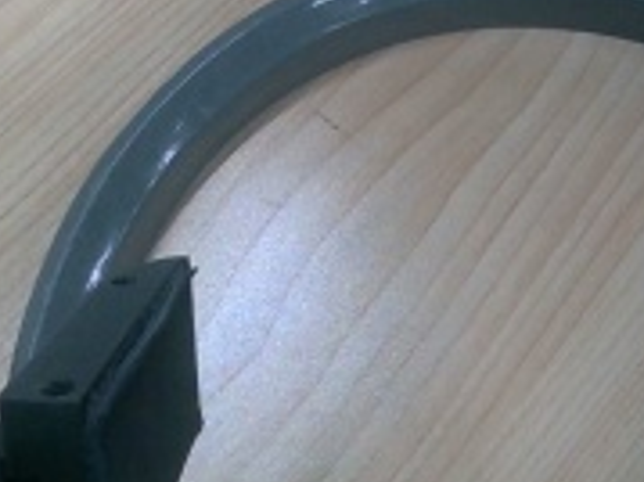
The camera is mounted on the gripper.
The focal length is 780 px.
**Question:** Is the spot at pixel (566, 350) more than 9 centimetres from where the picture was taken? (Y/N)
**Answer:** Y.

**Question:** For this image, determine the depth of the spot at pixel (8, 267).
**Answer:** 19.2 centimetres.

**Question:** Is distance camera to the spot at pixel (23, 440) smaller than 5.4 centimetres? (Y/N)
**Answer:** N.

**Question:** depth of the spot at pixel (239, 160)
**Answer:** 20.4 centimetres.

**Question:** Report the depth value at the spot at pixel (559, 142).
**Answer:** 20.8 centimetres.

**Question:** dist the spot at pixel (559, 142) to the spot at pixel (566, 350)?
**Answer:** 5.7 centimetres.

